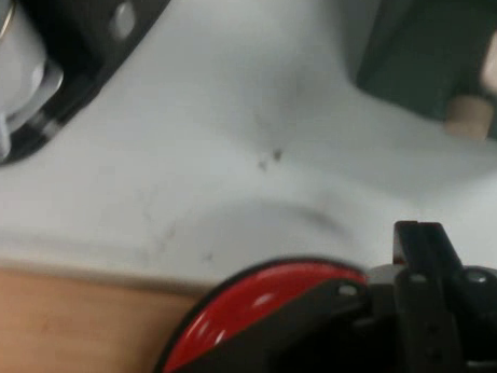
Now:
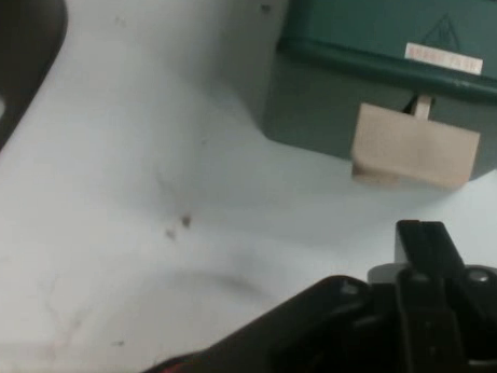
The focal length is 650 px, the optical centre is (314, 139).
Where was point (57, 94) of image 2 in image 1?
[172, 26]
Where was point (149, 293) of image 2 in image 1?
[238, 215]
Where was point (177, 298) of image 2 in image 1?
[263, 222]
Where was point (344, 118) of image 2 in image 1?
[455, 60]
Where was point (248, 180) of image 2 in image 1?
[337, 126]
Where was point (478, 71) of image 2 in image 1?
out of view
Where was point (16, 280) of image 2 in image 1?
[119, 186]
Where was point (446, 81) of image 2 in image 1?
out of view
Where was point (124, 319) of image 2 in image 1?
[214, 235]
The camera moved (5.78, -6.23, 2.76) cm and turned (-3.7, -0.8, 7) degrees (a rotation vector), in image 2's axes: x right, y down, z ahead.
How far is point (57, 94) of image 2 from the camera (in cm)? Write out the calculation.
Same point in image 1: (172, 26)
Lens distortion: small
Corrected for the turn = (172, 26) rotated by (3.7, 0.8, -7) degrees = (164, 1)
Parallax in x = 164 - 57 = 107 px
Pixels from centre = 164 - 314 = -150 px
Depth = (focal length × move right - pixels from centre × move ahead) / parallax = (650 × 5.78 - (-150) × 2.76) / 107 = (3757 - (-414)) / 107 = 4171 / 107 = 39.0 cm
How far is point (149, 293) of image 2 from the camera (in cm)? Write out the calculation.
Same point in image 1: (238, 215)
Lens distortion: small
Corrected for the turn = (238, 215) rotated by (3.7, 0.8, -7) degrees = (255, 181)
Parallax in y = 181 - 293 = -112 px
Pixels from centre = 181 - 139 = 42 px
Depth = (focal length × move down - pixels from centre × move ahead) / parallax = (650 × (-6.23) - 42 × 2.76) / (-112) = (-4049.5 - 115.92) / (-112) = -4165.42 / (-112) = 37.2 cm
